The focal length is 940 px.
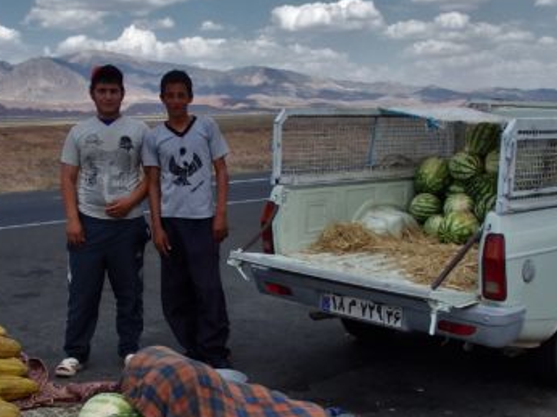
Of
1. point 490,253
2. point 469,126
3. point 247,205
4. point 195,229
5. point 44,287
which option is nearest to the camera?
point 490,253

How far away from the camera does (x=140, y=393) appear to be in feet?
14.9

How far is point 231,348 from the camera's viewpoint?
7934mm

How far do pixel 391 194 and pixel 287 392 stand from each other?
2.30 m

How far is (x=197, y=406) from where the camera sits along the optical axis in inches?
173

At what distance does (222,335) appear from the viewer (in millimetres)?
7055

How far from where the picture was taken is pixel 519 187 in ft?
20.1

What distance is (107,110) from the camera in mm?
6770

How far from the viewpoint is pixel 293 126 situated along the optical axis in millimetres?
7401

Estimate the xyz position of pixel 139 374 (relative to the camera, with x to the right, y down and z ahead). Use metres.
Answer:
(-0.69, 0.83, 4.63)

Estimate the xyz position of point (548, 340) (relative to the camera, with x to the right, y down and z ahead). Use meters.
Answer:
(1.86, 0.91, 6.49)

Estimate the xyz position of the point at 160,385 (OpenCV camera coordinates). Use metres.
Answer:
(-0.57, 0.85, 4.48)

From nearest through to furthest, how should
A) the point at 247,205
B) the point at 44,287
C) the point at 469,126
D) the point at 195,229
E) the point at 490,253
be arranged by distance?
the point at 490,253 < the point at 195,229 < the point at 469,126 < the point at 44,287 < the point at 247,205

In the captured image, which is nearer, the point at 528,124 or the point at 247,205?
the point at 528,124

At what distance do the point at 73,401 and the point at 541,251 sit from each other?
3.23m

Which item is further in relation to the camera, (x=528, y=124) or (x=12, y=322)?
(x=12, y=322)

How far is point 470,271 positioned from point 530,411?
1033 mm

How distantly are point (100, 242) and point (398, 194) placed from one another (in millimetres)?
2766

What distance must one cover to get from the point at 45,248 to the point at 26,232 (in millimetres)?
1827

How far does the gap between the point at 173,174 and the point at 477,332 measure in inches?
96.8

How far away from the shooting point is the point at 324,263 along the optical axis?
698 cm

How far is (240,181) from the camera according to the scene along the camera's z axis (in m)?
24.8

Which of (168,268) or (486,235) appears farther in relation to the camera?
(168,268)
